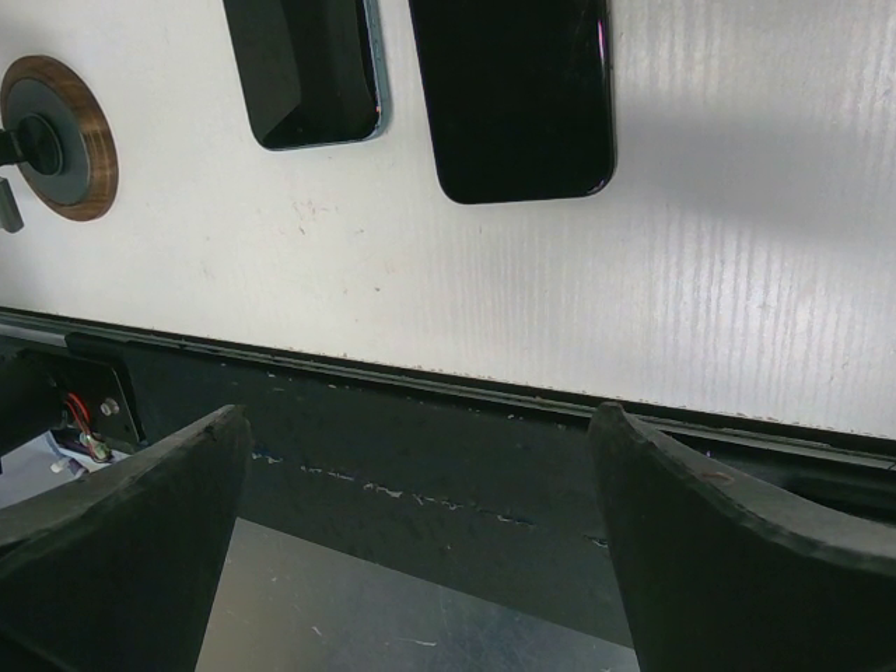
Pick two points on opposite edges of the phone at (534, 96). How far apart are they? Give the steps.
Physical size ≈ 7.1 cm
Endpoints: (426, 103), (609, 92)
Size in the image = sqrt((609 - 426)^2 + (103 - 92)^2) = 183 px
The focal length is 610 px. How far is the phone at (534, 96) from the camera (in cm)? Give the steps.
Distance from the camera = focal length * physical size / size in the image = 610 * 7.1 / 183 = 23.7 cm
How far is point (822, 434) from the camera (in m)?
0.229
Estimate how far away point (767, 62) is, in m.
0.189
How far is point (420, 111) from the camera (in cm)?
24.9
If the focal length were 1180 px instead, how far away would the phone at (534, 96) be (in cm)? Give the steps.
Distance from the camera = focal length * physical size / size in the image = 1180 * 7.1 / 183 = 45.8 cm
